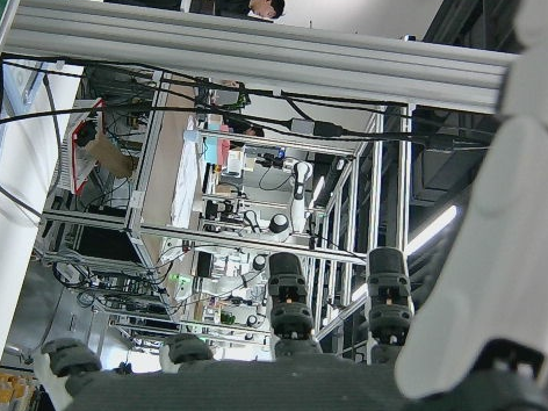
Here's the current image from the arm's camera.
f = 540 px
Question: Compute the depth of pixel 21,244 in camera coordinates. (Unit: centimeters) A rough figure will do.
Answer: 111 centimeters

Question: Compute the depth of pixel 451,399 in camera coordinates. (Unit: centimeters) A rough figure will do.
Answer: 11 centimeters

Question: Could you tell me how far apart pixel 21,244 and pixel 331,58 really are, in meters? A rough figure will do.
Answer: 0.84 meters

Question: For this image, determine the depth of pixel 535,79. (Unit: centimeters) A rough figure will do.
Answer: 17 centimeters

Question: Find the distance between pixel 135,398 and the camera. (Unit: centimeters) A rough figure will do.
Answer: 12 centimeters

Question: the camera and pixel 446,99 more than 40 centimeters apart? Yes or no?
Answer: Yes

